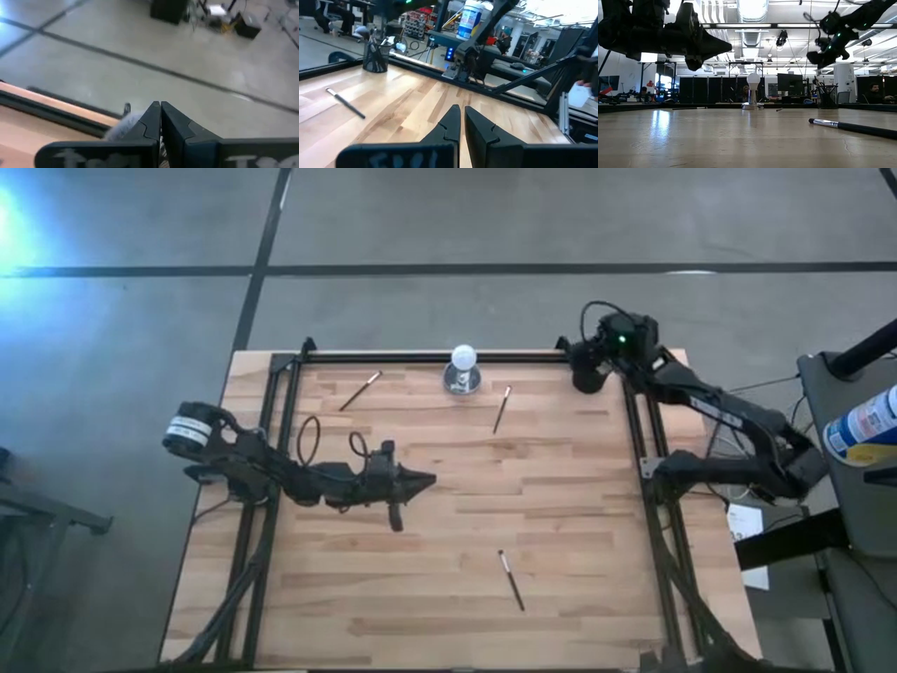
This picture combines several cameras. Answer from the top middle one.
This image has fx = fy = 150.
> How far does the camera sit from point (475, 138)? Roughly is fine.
8 centimetres
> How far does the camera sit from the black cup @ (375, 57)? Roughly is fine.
51 centimetres
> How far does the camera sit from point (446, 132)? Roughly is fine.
7 centimetres
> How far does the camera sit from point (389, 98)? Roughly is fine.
40 centimetres
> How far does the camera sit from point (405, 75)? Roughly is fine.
56 centimetres
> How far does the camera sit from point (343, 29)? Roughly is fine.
371 centimetres
